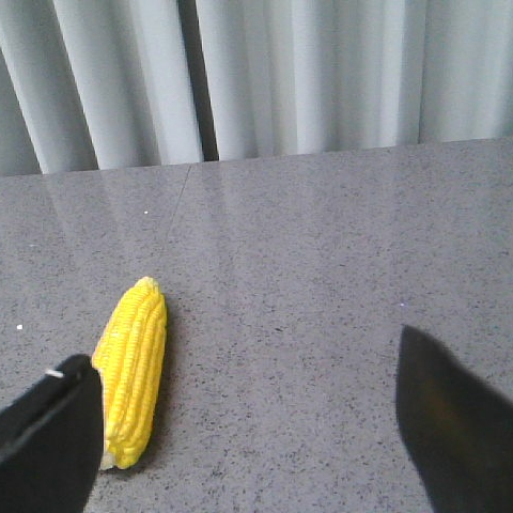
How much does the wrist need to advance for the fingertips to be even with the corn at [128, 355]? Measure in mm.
213 millimetres.

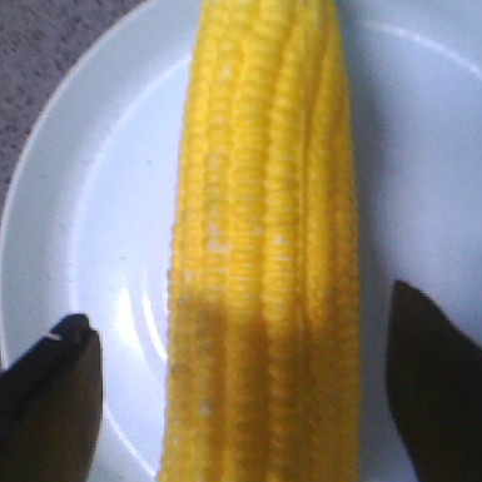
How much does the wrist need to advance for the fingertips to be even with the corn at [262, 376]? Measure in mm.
11 millimetres.

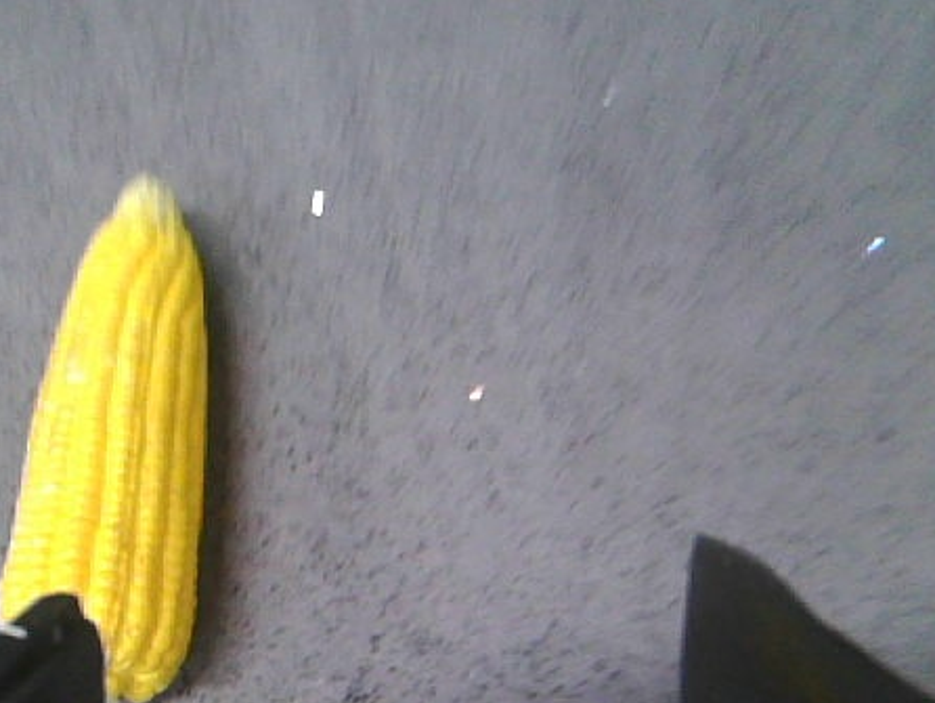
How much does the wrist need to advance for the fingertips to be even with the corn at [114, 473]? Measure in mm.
154 millimetres.

